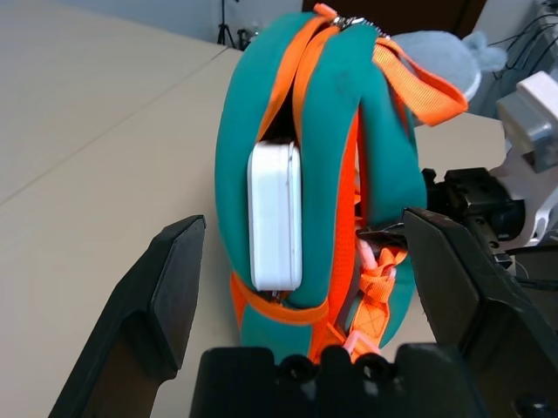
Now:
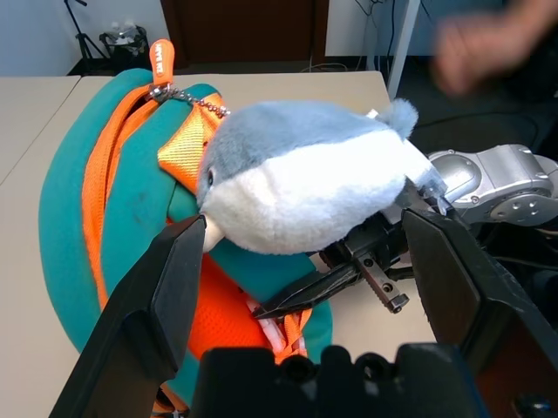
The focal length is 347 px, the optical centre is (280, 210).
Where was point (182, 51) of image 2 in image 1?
hidden
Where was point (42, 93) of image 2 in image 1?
[197, 46]
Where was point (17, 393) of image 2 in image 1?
[122, 246]
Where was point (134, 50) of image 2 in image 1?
hidden
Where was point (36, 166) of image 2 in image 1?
[178, 95]
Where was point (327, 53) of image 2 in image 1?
hidden
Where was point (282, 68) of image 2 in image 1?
hidden
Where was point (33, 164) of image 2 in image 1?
[177, 93]
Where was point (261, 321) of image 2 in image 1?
[362, 242]
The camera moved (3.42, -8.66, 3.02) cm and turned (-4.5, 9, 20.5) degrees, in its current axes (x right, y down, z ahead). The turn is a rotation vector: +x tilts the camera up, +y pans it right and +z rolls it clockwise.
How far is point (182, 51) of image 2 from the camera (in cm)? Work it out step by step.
In image 1: hidden, so can't triangulate
Estimated depth ~ 216.7 cm
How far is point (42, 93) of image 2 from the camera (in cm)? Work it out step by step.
In image 1: (197, 46)
Lens distortion: small
Corrected for the turn = (197, 46) rotated by (4.5, -9, -20.5) degrees = (69, 54)
Shift in y = 54 - 93 = -39 px
Pixels from centre = 54 - 210 = -156 px
Depth = (focal length * move down - pixels from centre * move ahead) / shift = (347 * (-8.66) - (-156) * 3.02) / (-39) = (-3005.02 - (-471.12)) / (-39) = -2533.9 / (-39) = 65.0 cm
